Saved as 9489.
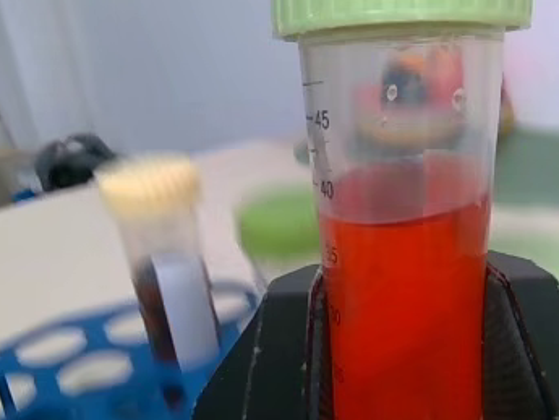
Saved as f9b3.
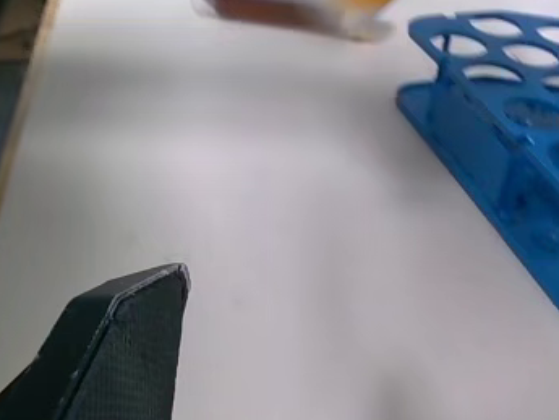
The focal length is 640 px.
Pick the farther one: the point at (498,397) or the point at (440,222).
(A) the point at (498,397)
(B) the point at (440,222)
B
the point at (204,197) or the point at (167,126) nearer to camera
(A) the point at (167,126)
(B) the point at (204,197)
B
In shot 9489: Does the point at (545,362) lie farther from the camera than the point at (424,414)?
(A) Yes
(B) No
B
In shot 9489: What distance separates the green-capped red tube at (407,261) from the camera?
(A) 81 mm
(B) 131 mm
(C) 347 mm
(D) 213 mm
A
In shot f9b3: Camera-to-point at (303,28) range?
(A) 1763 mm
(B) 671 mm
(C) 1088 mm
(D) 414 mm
D
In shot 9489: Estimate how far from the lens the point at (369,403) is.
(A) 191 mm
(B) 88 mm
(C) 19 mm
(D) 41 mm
B
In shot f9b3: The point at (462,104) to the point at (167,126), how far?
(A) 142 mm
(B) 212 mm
A
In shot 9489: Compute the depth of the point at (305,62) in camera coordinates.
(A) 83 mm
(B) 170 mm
A
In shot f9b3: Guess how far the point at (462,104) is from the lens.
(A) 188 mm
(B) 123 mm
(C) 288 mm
C
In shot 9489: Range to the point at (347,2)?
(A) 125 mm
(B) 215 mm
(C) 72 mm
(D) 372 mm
C
